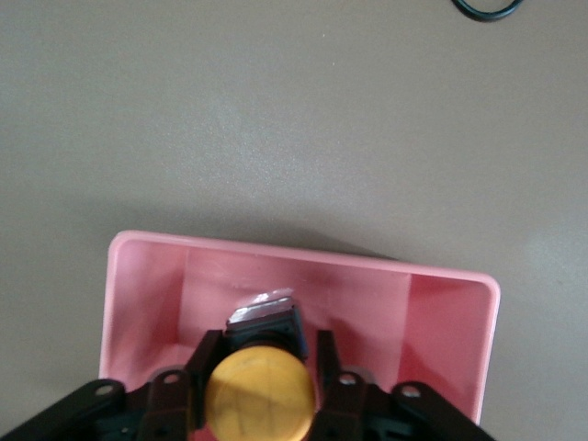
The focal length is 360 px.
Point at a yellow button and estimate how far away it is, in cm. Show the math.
Pixel: (260, 390)
Endpoints: (205, 393), (313, 393)
Span in the image = 313 - 205 = 108 px
Actual span ≈ 3.7 cm
Depth = focal length · actual span / span in the image = 360 · 3.7 / 108 = 12.3 cm
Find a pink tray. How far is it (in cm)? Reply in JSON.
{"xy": [407, 322], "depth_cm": 19.8}
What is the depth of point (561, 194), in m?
0.20
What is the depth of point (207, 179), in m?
0.20
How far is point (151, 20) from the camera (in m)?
0.19
